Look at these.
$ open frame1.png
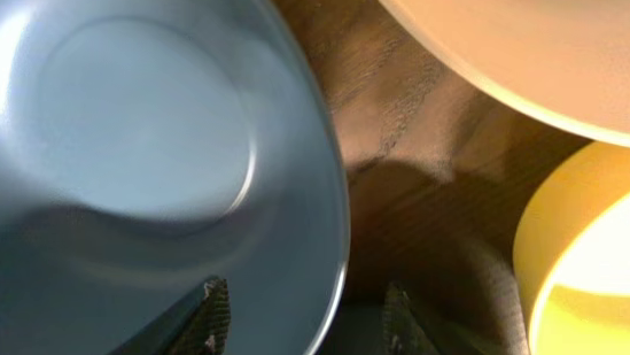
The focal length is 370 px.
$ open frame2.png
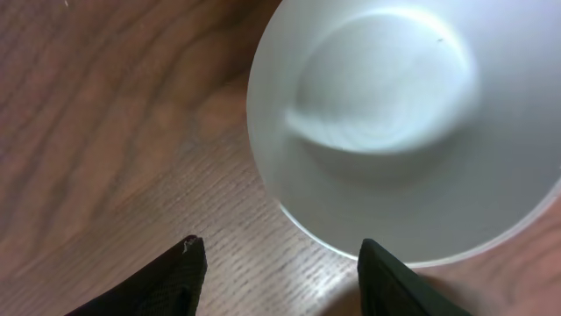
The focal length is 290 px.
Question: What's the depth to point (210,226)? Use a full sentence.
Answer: From where the picture was taken, point (210,226) is about 160 mm away.

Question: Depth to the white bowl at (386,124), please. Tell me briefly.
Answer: The depth of the white bowl at (386,124) is 145 mm.

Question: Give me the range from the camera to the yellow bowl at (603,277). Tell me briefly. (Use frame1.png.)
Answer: The depth of the yellow bowl at (603,277) is 153 mm.

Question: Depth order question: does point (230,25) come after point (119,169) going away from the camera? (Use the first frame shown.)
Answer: Nope.

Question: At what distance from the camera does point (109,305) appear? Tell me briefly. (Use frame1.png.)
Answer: The z-distance from the camera to point (109,305) is 156 mm.

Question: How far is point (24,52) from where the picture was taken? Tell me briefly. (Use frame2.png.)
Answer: The camera is separated from point (24,52) by 144 mm.

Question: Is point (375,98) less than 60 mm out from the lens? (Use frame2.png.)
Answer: Nope.

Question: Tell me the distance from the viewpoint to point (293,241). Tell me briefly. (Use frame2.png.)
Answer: Point (293,241) has a depth from the camera of 161 mm.

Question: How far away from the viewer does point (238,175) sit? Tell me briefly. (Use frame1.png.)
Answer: The camera depth at point (238,175) is 151 mm.

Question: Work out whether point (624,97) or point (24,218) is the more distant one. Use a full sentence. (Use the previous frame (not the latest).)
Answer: From the camera's viewpoint, the farther of point (624,97) and point (24,218) is point (24,218).

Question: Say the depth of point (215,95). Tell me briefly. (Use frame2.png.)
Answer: From the lens, point (215,95) is about 145 mm away.

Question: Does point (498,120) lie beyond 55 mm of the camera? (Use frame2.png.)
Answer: Yep.

